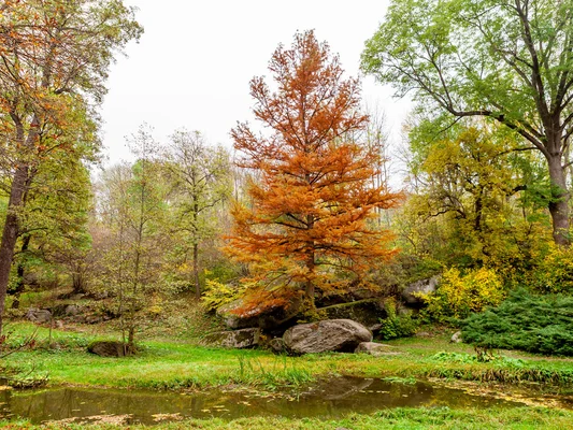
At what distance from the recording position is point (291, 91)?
13.1 meters

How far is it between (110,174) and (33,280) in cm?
1974

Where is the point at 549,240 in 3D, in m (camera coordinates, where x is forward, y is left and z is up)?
(15.92, -11.81, -1.13)

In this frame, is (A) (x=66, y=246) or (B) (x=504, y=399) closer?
(B) (x=504, y=399)

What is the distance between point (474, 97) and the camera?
53.3 feet

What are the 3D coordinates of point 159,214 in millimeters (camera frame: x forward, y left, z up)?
(12435, 4593, 21)

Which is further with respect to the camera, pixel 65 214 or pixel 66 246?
pixel 66 246

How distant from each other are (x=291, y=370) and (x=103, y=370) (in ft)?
16.4

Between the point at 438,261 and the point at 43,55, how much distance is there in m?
16.3

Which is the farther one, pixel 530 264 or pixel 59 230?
pixel 530 264

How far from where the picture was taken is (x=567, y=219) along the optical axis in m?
15.6

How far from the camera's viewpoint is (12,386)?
7500 millimetres

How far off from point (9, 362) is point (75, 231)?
651 cm

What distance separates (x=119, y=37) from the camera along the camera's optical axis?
11.2m

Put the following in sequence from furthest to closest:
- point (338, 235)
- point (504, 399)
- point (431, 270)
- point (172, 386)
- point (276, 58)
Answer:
1. point (431, 270)
2. point (276, 58)
3. point (338, 235)
4. point (172, 386)
5. point (504, 399)

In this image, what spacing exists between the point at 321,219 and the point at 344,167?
2.01m

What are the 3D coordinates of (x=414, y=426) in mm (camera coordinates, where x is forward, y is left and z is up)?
(4961, -1805, -2987)

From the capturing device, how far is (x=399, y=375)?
8270mm

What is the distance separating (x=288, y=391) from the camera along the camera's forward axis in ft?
23.4

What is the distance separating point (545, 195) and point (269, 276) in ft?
40.4

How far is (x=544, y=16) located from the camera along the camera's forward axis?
15.4m

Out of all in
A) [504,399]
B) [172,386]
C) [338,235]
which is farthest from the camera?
[338,235]

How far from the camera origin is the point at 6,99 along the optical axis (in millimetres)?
4006
